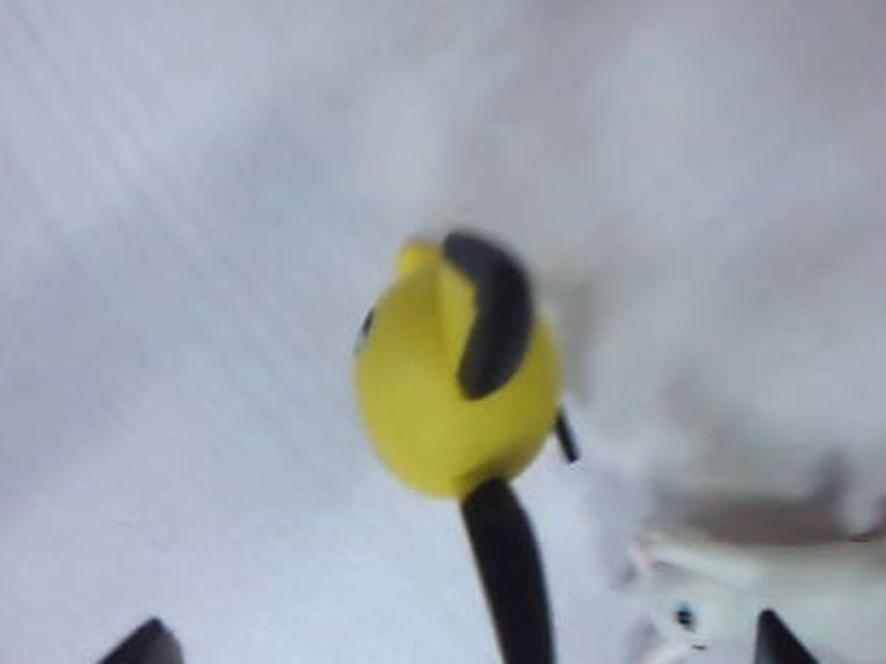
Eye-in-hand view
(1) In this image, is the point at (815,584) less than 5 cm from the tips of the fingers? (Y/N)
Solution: N
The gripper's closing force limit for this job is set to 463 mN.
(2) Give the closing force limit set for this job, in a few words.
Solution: 463 mN
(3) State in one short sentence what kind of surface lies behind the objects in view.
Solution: The objects are in front of a pale, whitish surface that looks like cloth.
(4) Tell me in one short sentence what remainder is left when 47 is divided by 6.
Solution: Dividing 47 by 6 leaves a remainder of 5.
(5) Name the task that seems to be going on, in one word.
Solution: Grasping
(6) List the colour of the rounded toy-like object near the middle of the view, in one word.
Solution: Yellow
